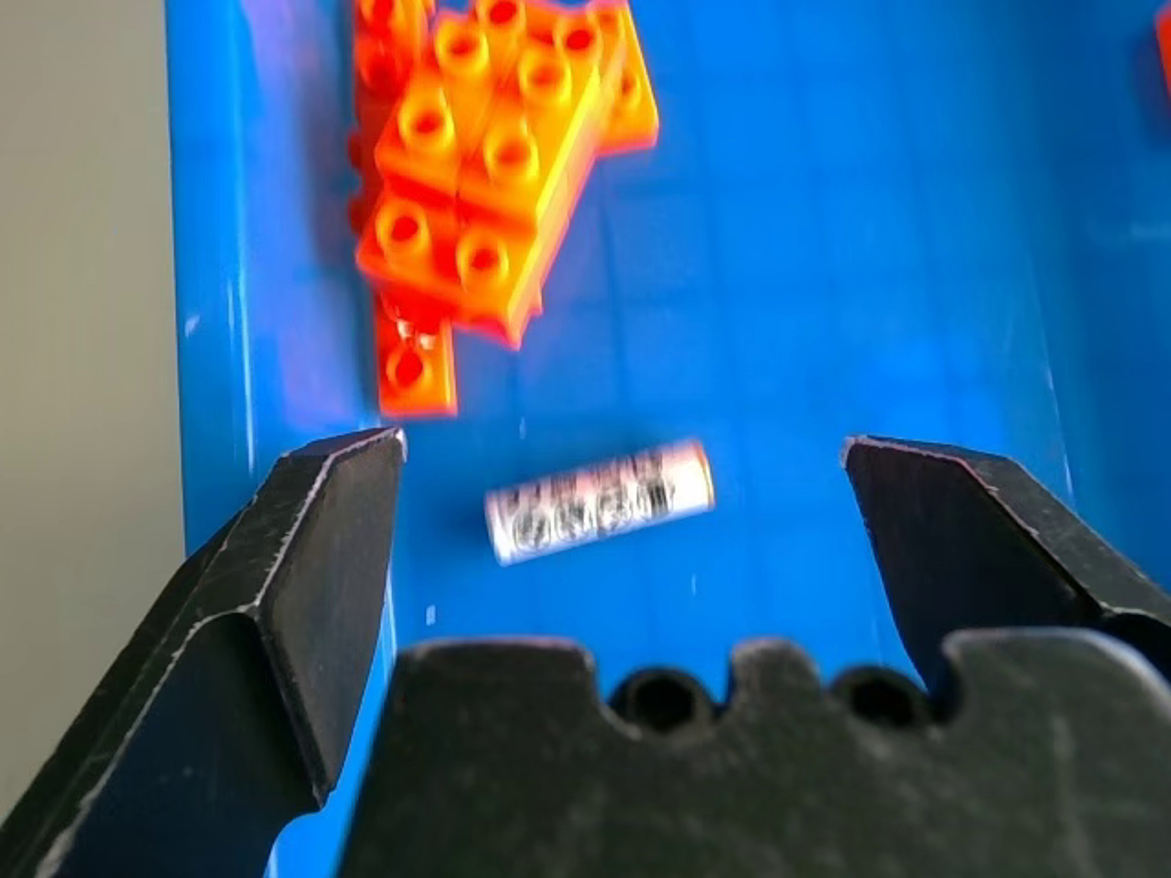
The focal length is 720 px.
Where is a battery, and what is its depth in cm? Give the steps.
Position in the image: (599, 500)
Edges: (490, 531), (710, 471)
Apparent size = √((710 - 490)² + (531 - 471)²) = 228 px
Physical size ≈ 4.6 cm
Depth = focal length × physical size / apparent size = 720 × 4.6 / 228 = 14.5 cm
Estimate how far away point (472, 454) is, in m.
0.16
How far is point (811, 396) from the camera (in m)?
0.16
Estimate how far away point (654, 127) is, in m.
0.17
